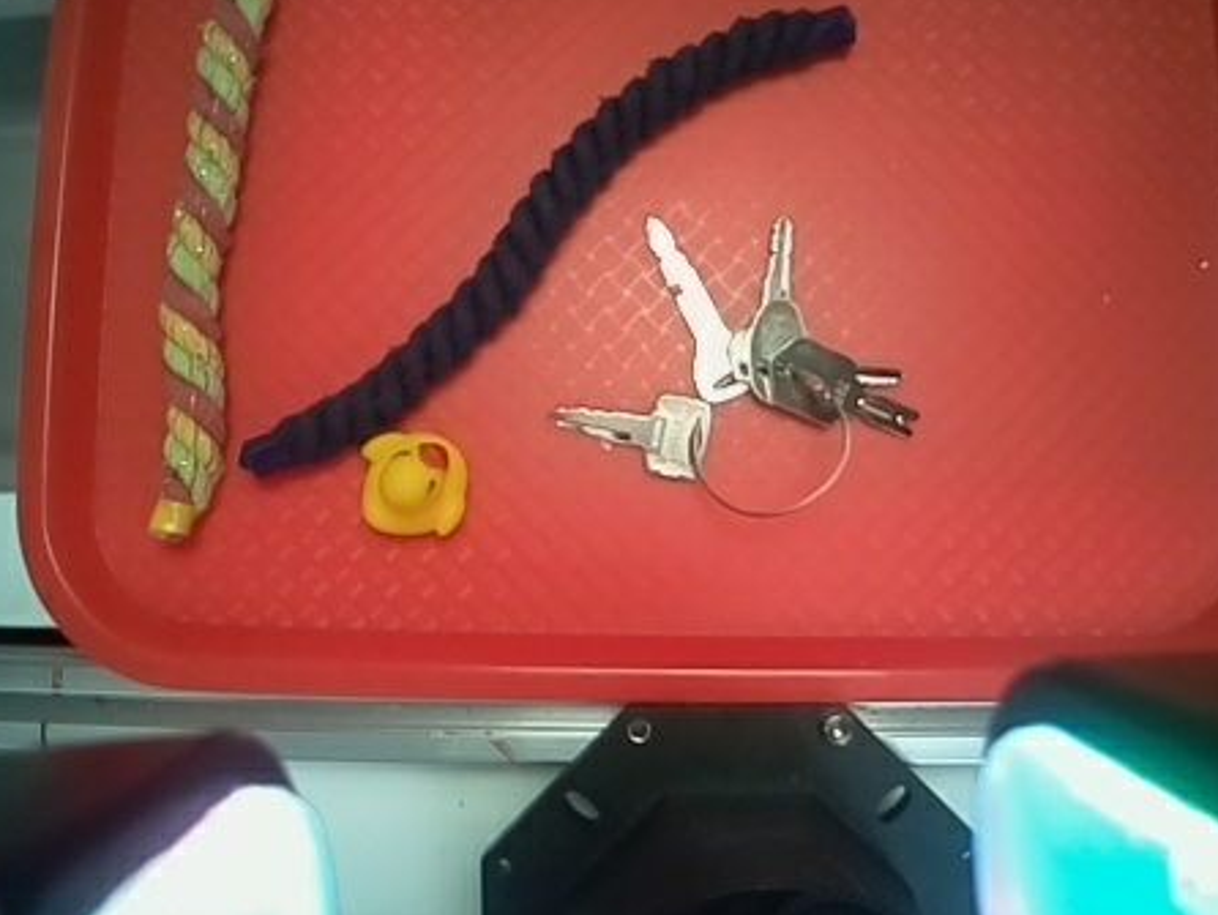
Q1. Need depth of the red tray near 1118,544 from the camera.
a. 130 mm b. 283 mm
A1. b

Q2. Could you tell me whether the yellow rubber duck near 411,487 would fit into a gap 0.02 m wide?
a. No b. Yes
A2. a

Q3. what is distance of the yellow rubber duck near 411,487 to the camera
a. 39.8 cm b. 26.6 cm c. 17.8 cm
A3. b

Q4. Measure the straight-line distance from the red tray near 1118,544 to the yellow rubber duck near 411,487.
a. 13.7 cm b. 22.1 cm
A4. b

